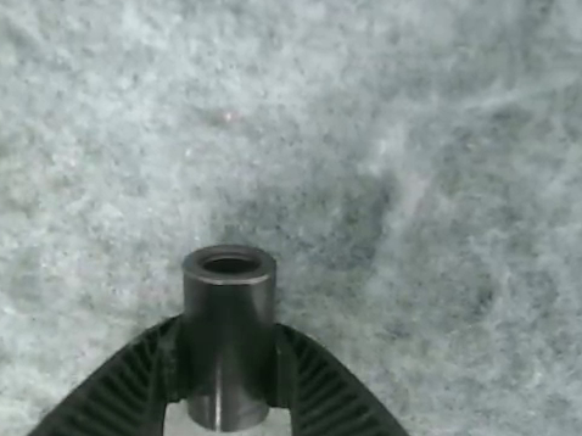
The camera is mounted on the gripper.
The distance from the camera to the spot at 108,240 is 128 mm.
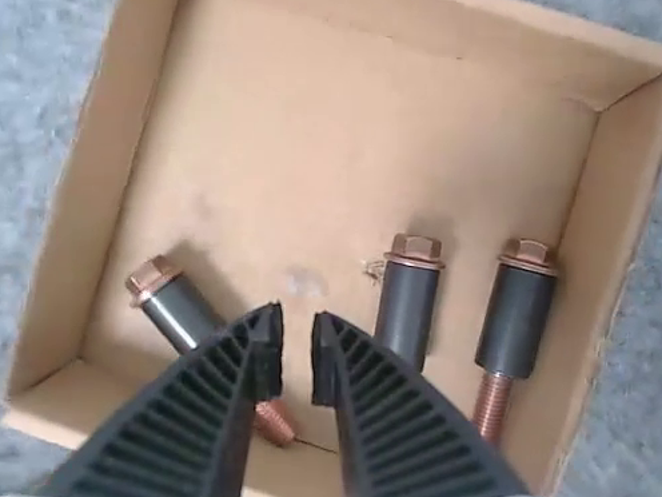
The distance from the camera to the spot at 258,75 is 205 mm.
